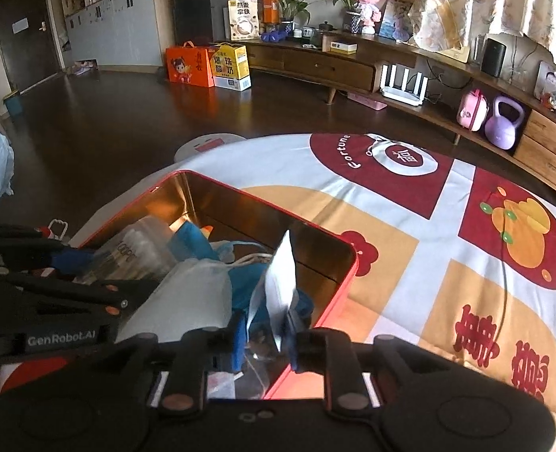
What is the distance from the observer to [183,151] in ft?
3.218

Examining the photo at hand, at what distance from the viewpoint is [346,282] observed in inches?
7.05

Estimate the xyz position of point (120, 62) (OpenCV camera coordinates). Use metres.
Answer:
(-1.719, -1.868, 2.612)

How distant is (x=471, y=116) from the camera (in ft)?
3.906

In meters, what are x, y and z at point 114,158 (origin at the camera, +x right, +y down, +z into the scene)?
(-0.865, -0.378, 1.390)

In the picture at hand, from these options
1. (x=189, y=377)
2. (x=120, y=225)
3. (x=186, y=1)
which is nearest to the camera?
(x=189, y=377)

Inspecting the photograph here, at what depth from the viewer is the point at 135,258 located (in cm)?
17.9

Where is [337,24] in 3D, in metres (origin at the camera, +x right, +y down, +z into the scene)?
(0.389, -1.301, 1.571)

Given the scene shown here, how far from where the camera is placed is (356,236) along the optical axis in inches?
11.51

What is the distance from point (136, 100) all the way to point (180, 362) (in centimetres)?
237.2

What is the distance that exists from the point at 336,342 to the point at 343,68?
1700mm

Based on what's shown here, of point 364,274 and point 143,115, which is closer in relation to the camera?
point 364,274

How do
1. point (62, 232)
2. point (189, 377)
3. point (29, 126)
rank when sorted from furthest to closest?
point (29, 126) → point (62, 232) → point (189, 377)

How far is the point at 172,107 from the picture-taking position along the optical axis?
1.772 m

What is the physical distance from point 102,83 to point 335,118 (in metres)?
2.499

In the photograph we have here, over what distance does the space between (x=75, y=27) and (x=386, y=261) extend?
4768 mm

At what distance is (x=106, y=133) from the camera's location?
5.282ft

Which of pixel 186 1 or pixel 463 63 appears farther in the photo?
pixel 186 1

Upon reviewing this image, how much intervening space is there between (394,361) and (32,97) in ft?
15.558

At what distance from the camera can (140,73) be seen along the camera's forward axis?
8.165 ft

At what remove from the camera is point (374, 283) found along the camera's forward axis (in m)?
0.252

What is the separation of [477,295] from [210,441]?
0.946ft

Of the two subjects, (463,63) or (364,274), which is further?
(463,63)
